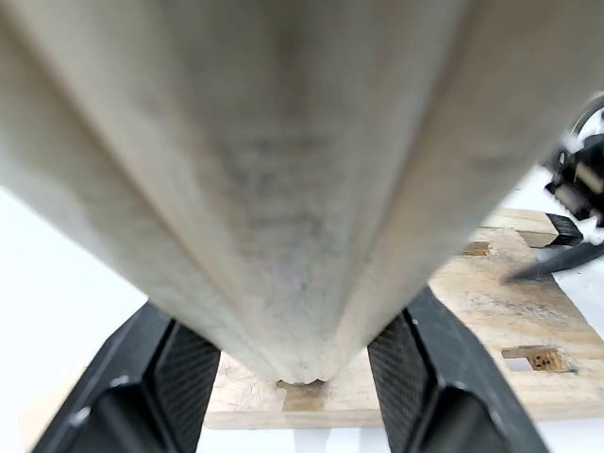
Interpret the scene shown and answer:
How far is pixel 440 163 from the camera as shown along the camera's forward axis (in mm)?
37

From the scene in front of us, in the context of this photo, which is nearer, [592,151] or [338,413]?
[338,413]

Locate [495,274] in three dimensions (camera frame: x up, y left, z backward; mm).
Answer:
(-23, -133, -196)

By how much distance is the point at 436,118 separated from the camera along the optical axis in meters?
0.034

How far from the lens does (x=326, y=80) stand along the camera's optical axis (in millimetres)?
31

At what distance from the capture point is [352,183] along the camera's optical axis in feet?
0.125

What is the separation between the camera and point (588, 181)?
6.95 inches

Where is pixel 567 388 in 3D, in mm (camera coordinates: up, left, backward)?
(-78, -141, -150)

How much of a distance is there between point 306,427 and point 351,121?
14.7 centimetres

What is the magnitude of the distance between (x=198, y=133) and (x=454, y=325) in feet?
0.199

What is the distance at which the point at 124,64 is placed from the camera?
30 mm

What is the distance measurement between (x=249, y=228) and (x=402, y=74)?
28 millimetres

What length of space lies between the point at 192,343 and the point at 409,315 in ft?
0.163

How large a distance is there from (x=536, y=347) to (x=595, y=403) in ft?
0.127

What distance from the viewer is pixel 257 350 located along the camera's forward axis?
7.5 cm

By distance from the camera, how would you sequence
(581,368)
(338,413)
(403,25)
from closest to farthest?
1. (403,25)
2. (338,413)
3. (581,368)

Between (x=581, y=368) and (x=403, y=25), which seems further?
(x=581, y=368)

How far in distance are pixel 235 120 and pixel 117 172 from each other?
1.7cm

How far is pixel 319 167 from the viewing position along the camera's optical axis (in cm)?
3.6

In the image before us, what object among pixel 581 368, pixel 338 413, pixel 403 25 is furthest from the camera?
pixel 581 368

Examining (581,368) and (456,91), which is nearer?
(456,91)

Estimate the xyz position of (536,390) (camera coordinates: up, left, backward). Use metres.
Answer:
(-0.078, -0.122, -0.148)

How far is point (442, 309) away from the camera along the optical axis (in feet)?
0.209
